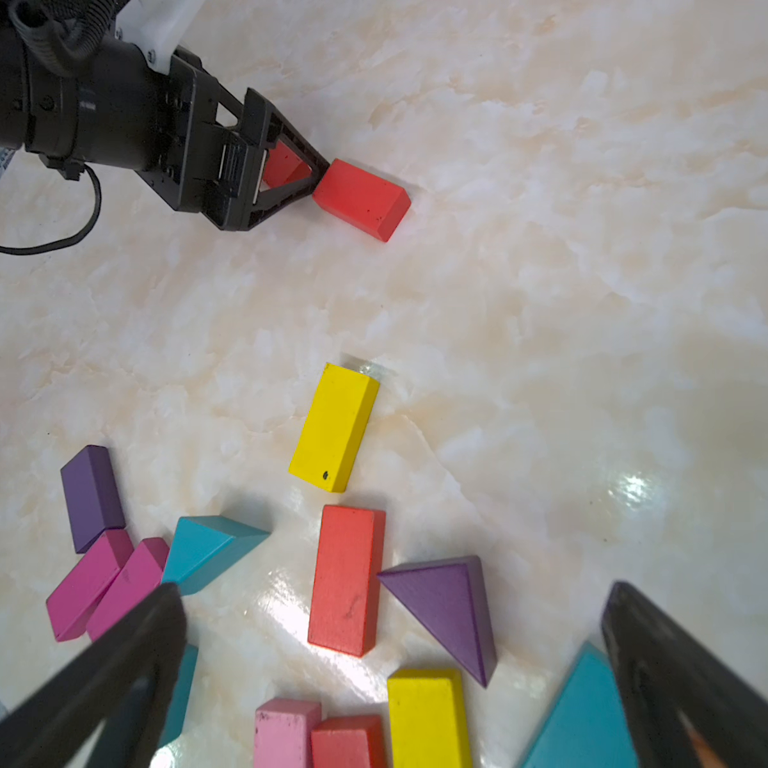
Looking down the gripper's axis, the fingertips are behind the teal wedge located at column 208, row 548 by 9.9 centimeters.
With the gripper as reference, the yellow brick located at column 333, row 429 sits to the left.
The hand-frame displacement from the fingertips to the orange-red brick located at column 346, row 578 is 2.3 centimeters to the left, 8.8 centimeters down and 7.9 centimeters forward.
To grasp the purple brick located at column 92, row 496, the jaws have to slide left.
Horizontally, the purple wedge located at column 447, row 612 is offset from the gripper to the right.
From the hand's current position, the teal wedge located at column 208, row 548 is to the left.
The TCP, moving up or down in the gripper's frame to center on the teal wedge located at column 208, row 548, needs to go 9.2 centimeters down.
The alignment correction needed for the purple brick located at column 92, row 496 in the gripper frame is 20.0 centimeters to the left and 11.0 centimeters down.
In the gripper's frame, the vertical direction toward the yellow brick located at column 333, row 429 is down.
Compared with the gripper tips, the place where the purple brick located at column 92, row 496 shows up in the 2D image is higher.
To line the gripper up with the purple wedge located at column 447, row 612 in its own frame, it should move 2.1 centimeters to the right and 7.0 centimeters down.
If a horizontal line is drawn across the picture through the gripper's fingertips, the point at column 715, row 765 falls below it.
